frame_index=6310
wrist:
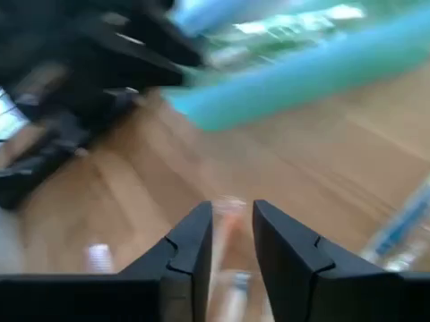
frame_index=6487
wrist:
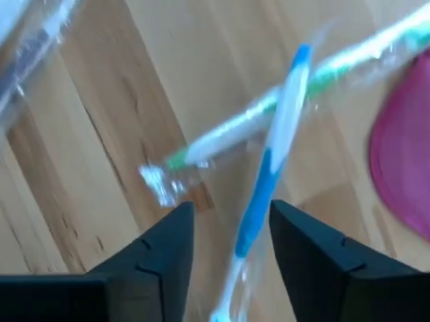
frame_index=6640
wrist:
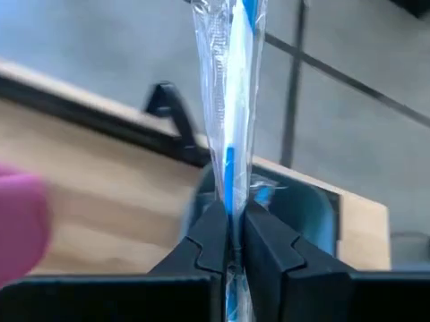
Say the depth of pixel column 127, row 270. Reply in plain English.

From the lens, pixel column 127, row 270 is about 279 millimeters away.

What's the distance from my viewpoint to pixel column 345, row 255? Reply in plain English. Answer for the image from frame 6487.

Pixel column 345, row 255 appears at a camera distance of 65 millimeters.

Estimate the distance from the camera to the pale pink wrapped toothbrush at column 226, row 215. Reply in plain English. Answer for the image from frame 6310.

From where the picture was taken, the pale pink wrapped toothbrush at column 226, row 215 is about 265 millimeters away.

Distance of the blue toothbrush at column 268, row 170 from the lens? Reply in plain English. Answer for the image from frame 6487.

Along the camera's viewing axis, the blue toothbrush at column 268, row 170 is 145 millimeters out.

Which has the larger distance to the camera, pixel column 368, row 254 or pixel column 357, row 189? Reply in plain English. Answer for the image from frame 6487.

Depth comparison of pixel column 368, row 254 and pixel column 357, row 189: the farther is pixel column 357, row 189.

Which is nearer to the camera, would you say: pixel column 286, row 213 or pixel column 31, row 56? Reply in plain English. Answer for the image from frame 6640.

Of the two, pixel column 286, row 213 and pixel column 31, row 56, the one nearest the camera is pixel column 286, row 213.

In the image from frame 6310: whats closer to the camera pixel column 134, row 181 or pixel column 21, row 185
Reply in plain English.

Of pixel column 134, row 181 and pixel column 21, row 185, the camera is closer to pixel column 134, row 181.

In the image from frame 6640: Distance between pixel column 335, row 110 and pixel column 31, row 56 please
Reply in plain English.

Taking depth into account, pixel column 335, row 110 and pixel column 31, row 56 are 1766 millimeters apart.

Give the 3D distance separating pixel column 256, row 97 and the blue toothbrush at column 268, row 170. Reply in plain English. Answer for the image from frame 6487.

Between pixel column 256, row 97 and the blue toothbrush at column 268, row 170, the distance is 49 millimeters.

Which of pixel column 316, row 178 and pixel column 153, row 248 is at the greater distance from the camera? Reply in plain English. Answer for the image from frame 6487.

As for pixel column 316, row 178 and pixel column 153, row 248, the farther away is pixel column 316, row 178.

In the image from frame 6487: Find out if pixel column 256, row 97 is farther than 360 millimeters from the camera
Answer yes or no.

no

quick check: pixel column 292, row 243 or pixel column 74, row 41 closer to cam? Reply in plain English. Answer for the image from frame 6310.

Out of pixel column 292, row 243 and pixel column 74, row 41, closest to the camera is pixel column 292, row 243.

